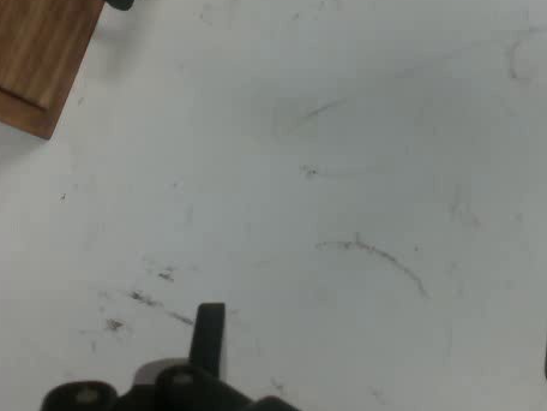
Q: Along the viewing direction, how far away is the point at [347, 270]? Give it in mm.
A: 420 mm.
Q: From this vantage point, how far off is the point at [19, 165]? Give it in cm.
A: 48.8 cm.
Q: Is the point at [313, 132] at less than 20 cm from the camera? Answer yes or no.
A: No.
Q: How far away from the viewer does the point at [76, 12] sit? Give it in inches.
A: 18.2 in.
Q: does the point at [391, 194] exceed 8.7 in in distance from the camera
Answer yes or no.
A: Yes.
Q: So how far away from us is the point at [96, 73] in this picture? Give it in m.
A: 0.482 m.
